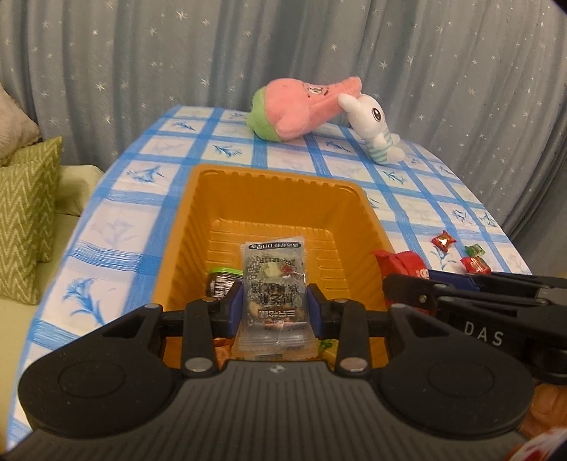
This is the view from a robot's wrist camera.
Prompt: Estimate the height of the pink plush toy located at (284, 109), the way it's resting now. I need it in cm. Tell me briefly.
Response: It's 14.8 centimeters tall.

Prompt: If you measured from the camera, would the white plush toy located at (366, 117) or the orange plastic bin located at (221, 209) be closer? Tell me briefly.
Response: The orange plastic bin is closest.

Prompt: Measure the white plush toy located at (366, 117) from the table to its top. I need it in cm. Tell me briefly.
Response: Its top is 12.5 centimeters up.

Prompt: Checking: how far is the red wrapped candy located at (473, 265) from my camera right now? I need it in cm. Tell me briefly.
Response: I'd say 31.7 centimeters.

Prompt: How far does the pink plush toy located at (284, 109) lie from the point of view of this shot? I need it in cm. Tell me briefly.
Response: The camera is 46.8 centimeters from the pink plush toy located at (284, 109).

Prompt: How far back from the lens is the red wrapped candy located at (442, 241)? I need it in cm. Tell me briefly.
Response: I'd estimate 37.0 centimeters.

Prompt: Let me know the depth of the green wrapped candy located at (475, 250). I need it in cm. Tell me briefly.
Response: Depth: 36.4 centimeters.

